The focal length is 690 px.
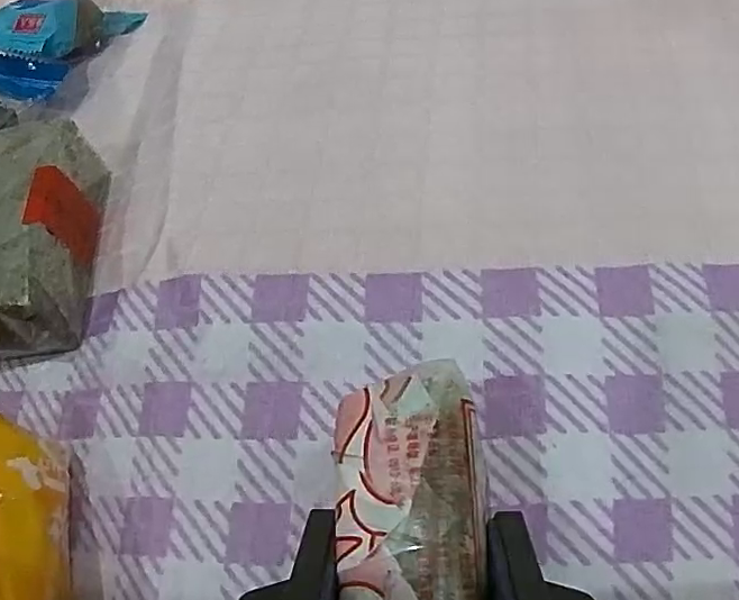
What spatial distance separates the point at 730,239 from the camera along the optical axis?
0.494 feet

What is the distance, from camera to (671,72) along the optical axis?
7.02 inches

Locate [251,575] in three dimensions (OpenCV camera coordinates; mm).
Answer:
(-25, 56, 133)

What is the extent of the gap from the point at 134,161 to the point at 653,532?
170 millimetres

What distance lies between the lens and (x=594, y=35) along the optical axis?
0.622 ft

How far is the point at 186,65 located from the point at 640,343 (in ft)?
0.535

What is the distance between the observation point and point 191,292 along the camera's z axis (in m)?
0.169

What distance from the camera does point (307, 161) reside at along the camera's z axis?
184mm

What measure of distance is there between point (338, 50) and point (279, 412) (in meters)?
0.115

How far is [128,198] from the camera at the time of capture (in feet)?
0.624

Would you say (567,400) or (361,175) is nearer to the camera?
(567,400)

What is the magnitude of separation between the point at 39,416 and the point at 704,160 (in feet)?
0.595

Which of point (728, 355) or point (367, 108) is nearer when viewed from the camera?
point (728, 355)

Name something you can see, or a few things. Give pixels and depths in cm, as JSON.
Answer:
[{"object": "pink-and-white wrapped snack", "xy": [412, 515], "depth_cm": 9.4}, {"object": "grey packet", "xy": [25, 245], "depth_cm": 15.0}]

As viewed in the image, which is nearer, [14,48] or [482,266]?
[482,266]

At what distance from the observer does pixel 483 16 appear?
0.657 ft

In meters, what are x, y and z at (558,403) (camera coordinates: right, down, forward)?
(0.039, 0.021, 0.139)

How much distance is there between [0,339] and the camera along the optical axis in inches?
6.13
